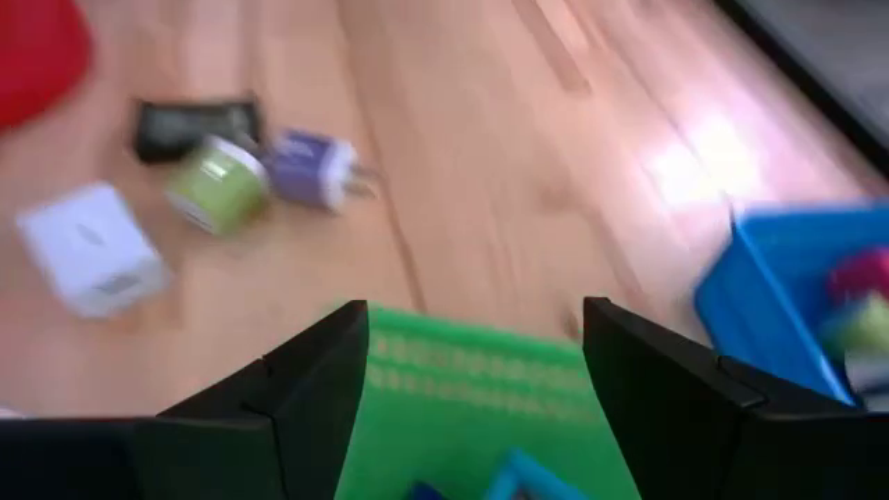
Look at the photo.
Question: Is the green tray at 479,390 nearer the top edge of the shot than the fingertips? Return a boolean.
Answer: false

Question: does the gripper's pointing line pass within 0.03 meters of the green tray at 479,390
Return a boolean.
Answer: false

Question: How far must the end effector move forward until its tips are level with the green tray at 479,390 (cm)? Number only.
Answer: 5.0

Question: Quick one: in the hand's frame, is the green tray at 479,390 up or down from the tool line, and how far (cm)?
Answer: 6.0 down

